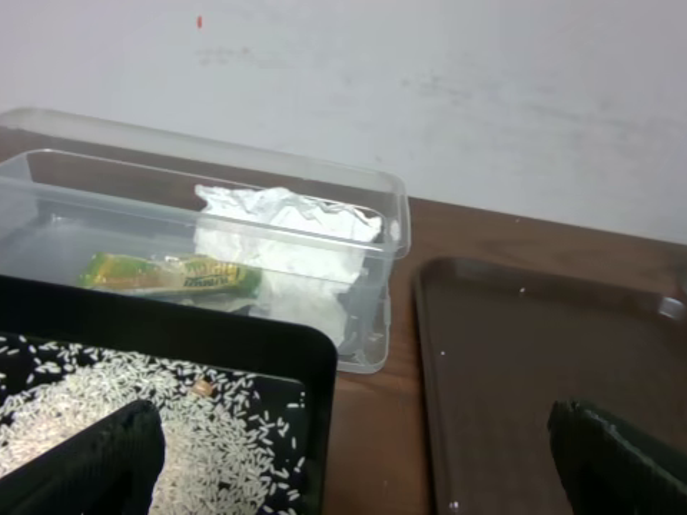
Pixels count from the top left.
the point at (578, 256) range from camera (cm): 54.9
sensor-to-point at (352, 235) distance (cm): 38.3
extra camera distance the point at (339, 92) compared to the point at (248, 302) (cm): 23.4
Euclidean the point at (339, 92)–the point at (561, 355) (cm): 37.6
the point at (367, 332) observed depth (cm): 33.4
